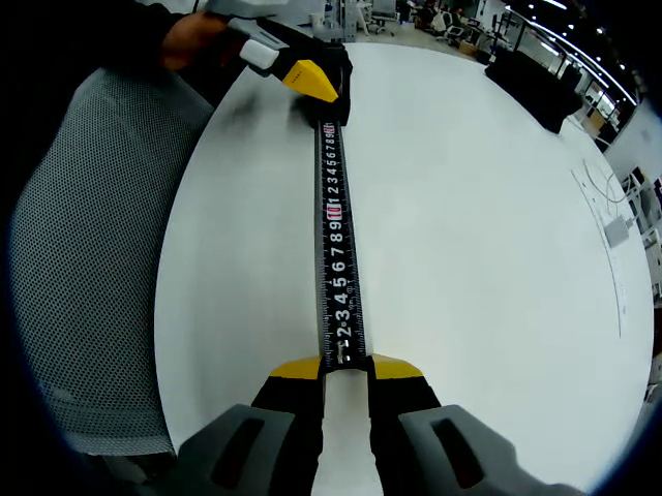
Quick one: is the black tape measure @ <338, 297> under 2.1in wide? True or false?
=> true
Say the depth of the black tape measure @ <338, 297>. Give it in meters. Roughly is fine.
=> Its depth is about 0.13m.
